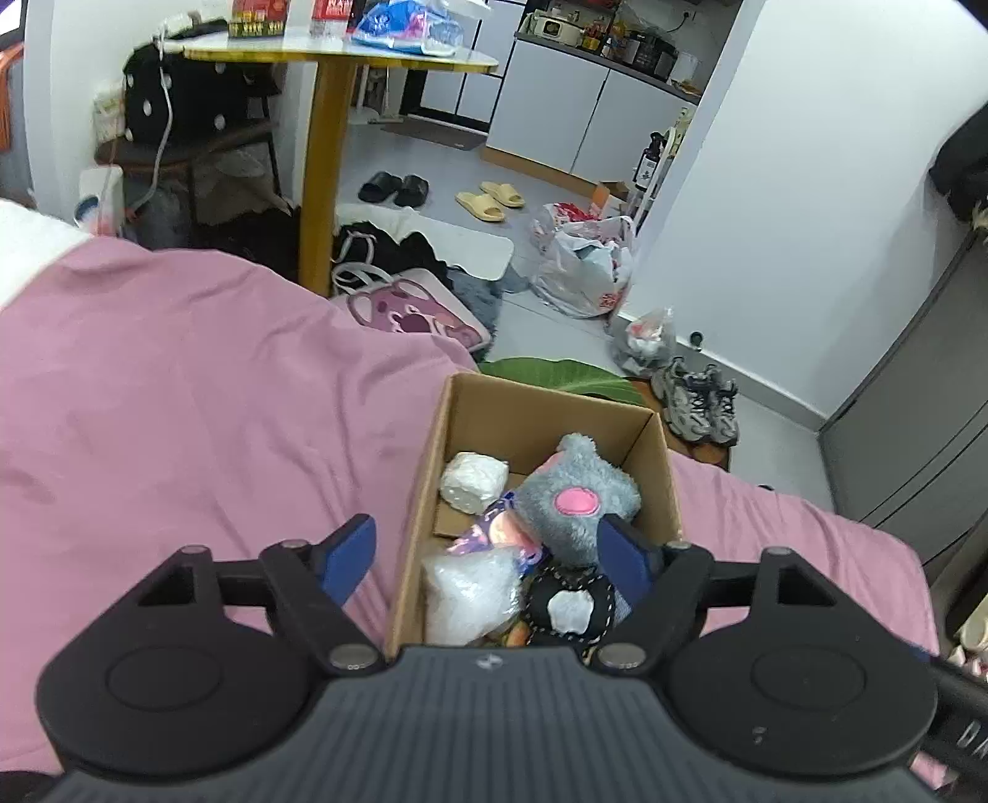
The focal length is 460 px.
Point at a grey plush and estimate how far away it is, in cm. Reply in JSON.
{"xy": [571, 536], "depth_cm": 26.2}
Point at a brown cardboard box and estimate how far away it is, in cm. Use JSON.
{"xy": [512, 422], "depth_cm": 33.5}
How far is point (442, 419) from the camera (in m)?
0.282
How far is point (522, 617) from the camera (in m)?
0.256
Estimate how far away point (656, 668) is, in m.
0.059
